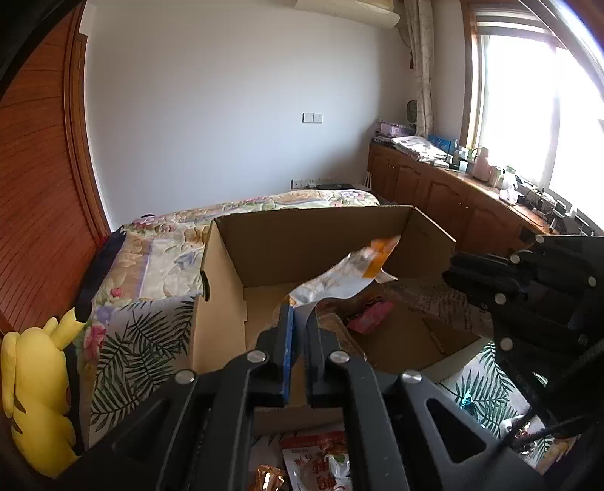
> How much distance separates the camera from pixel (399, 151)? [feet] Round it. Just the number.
5
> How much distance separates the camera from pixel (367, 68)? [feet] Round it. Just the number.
5
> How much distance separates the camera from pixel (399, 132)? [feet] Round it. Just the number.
6
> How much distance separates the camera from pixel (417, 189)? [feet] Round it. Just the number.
5
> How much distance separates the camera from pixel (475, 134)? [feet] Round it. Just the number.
4
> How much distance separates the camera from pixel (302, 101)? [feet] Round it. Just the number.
5
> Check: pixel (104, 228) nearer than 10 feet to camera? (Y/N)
Y
